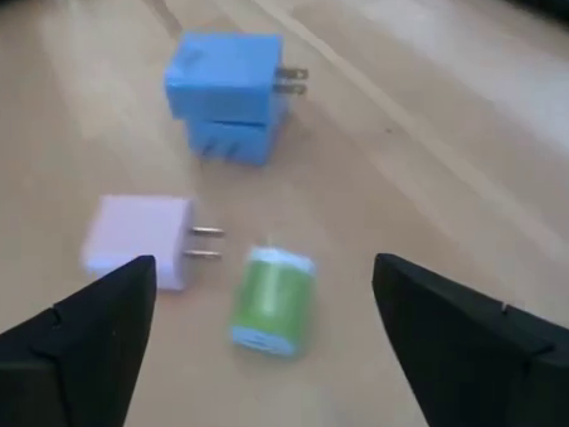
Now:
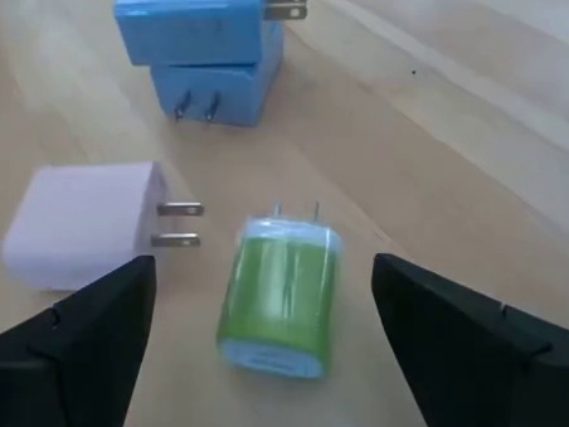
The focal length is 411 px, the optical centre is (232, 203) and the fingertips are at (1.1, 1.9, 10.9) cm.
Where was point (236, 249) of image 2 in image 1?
[244, 266]
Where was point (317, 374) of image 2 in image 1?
[291, 353]
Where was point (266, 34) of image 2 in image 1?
[274, 104]
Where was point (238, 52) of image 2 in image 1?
[253, 116]
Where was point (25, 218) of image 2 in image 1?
[99, 235]
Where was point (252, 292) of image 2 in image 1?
[252, 297]
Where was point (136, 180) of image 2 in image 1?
[175, 212]
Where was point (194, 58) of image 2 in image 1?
[218, 118]
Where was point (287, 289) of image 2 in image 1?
[276, 296]
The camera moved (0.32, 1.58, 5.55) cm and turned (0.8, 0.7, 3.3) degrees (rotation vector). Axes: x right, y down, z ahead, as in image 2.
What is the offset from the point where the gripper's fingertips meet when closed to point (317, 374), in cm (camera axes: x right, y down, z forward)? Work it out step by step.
Same point in image 1: (291, 353)
Lens distortion: small
With the camera's turn undone = (291, 353) rotated by (-0.8, -0.7, -3.3) degrees = (295, 356)
Shift in x = 295 - 317 = -22 px
Pixels from centre = 295 - 232 = 63 px
Depth = (focal length · move right - pixels from centre · move ahead) / shift = (411 · 0.32 - 63 · 5.55) / (-22) = (131.52 - 349.65) / (-22) = -218.13 / (-22) = 9.9 cm
Right of the camera = (x - centre x) · depth / focal length = (317 - 232) · 9.9 / 411 = 2.0 cm
Down from the camera = (y - centre y) · depth / focal length = (374 - 203) · 9.9 / 411 = 4.1 cm
Offset = (right, down, depth) - fingertips = (2.0, 4.1, 9.9) - (1.1, 1.9, 10.9) = (0.9, 2.2, -1.0) cm
Between the fingers? maybe
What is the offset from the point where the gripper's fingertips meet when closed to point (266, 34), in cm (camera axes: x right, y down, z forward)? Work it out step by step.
Same point in image 1: (274, 104)
Lens distortion: small
With the camera's turn undone = (274, 104) rotated by (-0.8, -0.7, -3.3) degrees = (263, 108)
Shift in y = 108 - 34 = 74 px
Pixels from centre = 108 - 203 = -95 px
Depth = (focal length · move down - pixels from centre · move ahead) / shift = (411 · 1.58 - (-95) · 5.55) / 74 = (649.38 - (-527.25)) / 74 = 1176.63 / 74 = 15.9 cm
Right of the camera = (x - centre x) · depth / focal length = (266 - 232) · 15.9 / 411 = 1.3 cm
Down from the camera = (y - centre y) · depth / focal length = (34 - 203) · 15.9 / 411 = -6.5 cm
Offset = (right, down, depth) - fingertips = (1.3, -6.5, 15.9) - (1.1, 1.9, 10.9) = (0.2, -8.4, 5.0) cm
Between the fingers? no
